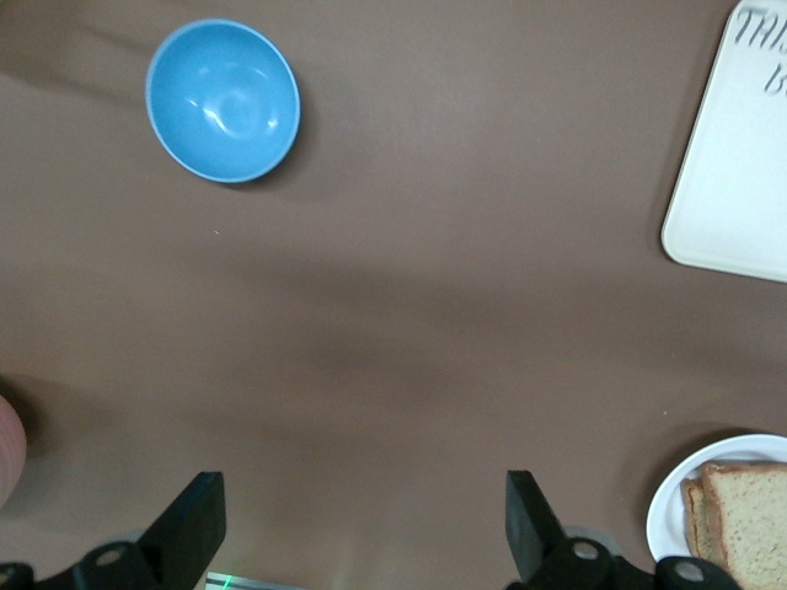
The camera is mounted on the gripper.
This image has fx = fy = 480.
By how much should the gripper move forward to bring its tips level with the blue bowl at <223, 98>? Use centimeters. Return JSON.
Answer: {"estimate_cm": 30.8}
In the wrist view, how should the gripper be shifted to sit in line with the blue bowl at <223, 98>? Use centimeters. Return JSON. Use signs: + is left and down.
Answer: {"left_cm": 15.7, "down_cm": -22.8}
